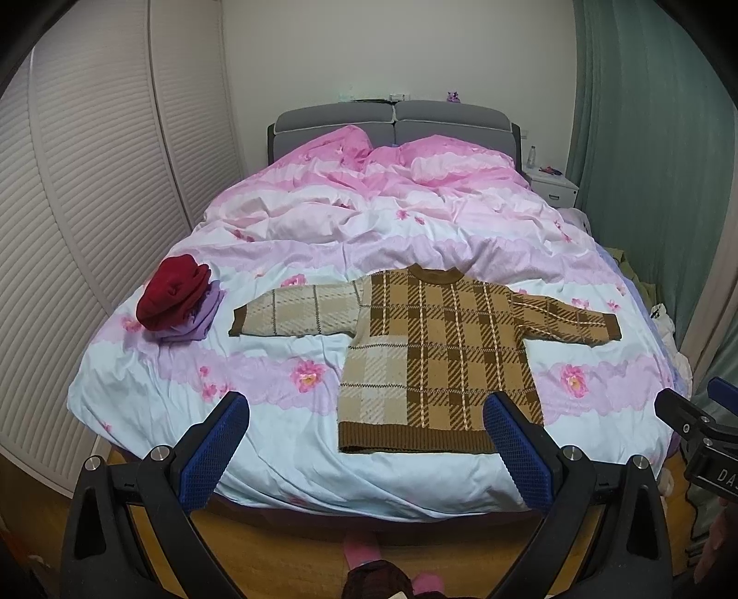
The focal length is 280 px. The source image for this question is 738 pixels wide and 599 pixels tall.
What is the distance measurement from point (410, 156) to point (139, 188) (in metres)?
1.476

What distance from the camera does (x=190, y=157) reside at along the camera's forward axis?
1489 millimetres

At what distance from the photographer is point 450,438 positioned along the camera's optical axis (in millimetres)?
413

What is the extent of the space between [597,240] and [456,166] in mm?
1451

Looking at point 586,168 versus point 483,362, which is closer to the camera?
point 483,362

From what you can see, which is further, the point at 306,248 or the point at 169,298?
the point at 306,248

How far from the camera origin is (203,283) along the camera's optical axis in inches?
24.63

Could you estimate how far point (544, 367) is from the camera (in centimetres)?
49.6

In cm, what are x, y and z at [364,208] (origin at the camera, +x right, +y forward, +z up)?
(-0.5, 85.6, 32.8)

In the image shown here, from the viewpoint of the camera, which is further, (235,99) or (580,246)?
(235,99)

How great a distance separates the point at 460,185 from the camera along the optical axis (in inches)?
36.82

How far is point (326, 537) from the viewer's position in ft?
2.261

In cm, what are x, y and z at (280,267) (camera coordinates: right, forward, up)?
(-22.3, 71.4, 12.0)

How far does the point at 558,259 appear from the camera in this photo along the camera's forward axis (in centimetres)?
67.7

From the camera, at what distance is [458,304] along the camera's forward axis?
610 mm

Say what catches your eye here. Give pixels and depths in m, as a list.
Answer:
- grey headboard (392,120): 1.683 m

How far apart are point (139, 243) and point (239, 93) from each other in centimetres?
158.1

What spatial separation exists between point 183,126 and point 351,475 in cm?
215.0
